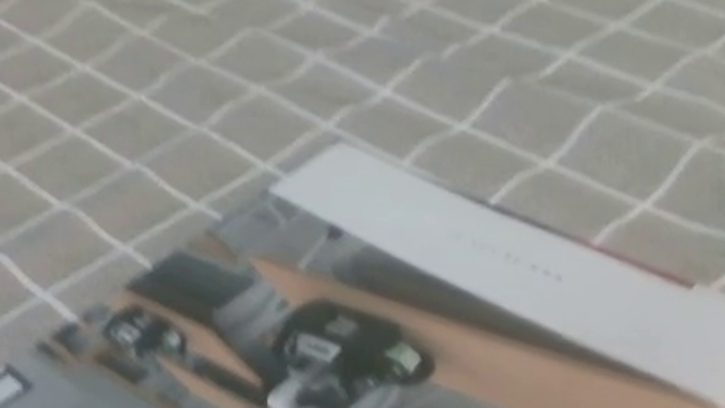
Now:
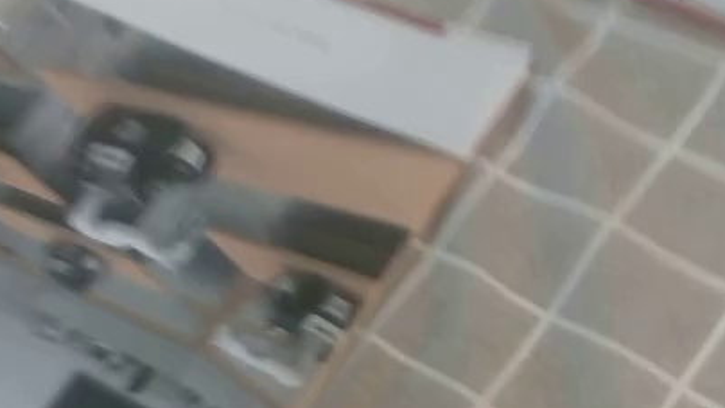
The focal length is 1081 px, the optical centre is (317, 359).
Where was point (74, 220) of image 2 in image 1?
[271, 401]
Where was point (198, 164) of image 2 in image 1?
[414, 368]
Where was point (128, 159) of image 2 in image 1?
[338, 353]
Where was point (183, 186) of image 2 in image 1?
[397, 387]
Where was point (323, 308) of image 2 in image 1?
out of view
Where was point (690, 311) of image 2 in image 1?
out of view
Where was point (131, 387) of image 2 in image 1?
out of view
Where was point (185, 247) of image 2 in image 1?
out of view
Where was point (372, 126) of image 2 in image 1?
[612, 362]
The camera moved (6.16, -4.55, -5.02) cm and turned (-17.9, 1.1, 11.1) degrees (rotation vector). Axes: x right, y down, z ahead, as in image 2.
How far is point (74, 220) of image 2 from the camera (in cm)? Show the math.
Match in image 1: (271, 401)
Lens distortion: small
Without the rotation = (271, 401) rotated by (17.9, -1.1, -11.1) degrees = (224, 68)
Shift in y = 68 - 220 = -152 px
Pixels from centre = 68 - 359 = -291 px
Depth = (focal length * move down - pixels from centre * move ahead) / shift = (1081 * (-4.55) - (-291) * (-5.02)) / (-152) = (-4918.55 - 1460.82) / (-152) = -6379.37 / (-152) = 42.0 cm
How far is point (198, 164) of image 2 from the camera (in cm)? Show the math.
Match in image 1: (414, 368)
Lens distortion: small
Without the rotation = (414, 368) rotated by (17.9, -1.1, -11.1) degrees = (363, 4)
Shift in x = 363 - 198 = 165 px
Pixels from centre = 363 - 317 = 46 px
Depth = (focal length * move right - pixels from centre * move ahead) / shift = (1081 * 6.16 - 46 * (-5.02)) / 165 = (6658.96 - (-230.92)) / 165 = 6889.88 / 165 = 41.8 cm
